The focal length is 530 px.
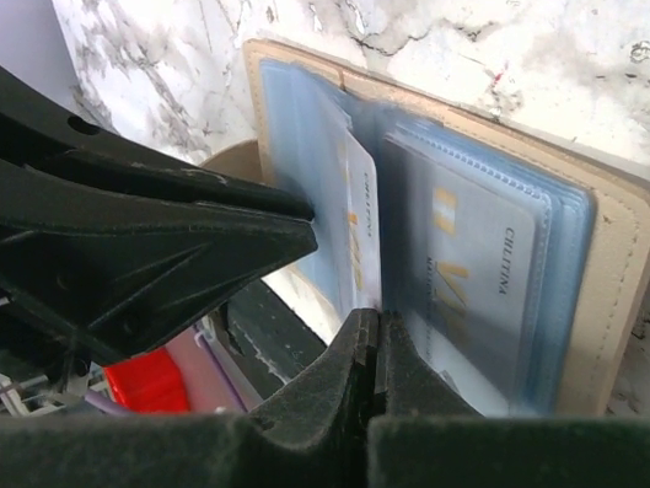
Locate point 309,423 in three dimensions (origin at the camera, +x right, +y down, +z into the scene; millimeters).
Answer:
(-2, 24, 73)

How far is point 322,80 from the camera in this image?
0.17 meters

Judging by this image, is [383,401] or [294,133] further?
[294,133]

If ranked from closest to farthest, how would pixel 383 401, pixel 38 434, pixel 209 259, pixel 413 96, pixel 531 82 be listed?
pixel 38 434 < pixel 383 401 < pixel 531 82 < pixel 413 96 < pixel 209 259

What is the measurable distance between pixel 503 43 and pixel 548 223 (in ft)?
0.13

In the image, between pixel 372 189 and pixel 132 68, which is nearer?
pixel 372 189

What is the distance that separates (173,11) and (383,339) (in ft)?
0.73

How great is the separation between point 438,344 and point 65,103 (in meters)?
0.62

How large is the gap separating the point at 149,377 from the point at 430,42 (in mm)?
718

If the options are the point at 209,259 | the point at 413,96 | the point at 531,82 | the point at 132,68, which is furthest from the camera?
the point at 132,68

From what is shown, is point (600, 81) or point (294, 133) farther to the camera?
point (294, 133)

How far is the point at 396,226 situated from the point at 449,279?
0.02 metres

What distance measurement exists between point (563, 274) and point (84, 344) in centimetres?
15.3

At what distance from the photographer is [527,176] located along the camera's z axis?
0.10 m

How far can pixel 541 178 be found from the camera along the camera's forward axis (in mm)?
101

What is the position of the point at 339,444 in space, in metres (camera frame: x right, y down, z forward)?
(0.002, 0.024, 0.064)

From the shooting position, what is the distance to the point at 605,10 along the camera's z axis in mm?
86

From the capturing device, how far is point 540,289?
0.11 m

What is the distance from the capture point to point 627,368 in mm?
108

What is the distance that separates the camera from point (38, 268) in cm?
16.8

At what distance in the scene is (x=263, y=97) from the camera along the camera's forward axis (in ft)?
0.66

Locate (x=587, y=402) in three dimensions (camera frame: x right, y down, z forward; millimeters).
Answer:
(56, 34, 107)

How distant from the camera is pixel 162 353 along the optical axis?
0.78 m
